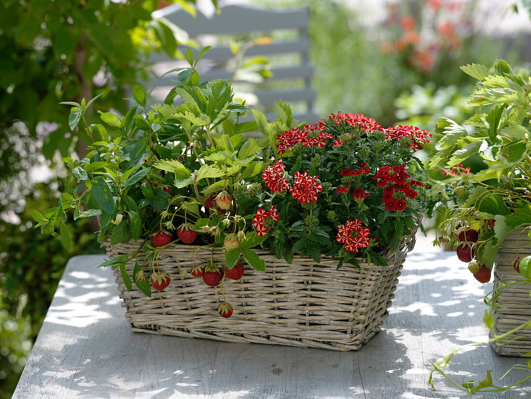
### what length is the woven basket rim at x=295, y=260
Roughly 374 millimetres.

### Any idea how far the wicker basket at x=269, y=300 is from the chair slat at x=228, y=75?
Roughly 1298 millimetres.

### What is the direct line distance between the red verbena flower at x=356, y=121 and the woven basket rim at x=295, y=260?
Roughly 193 millimetres.

### how big is the red verbena flower at x=356, y=121 lengthwise
Roughly 67 millimetres.

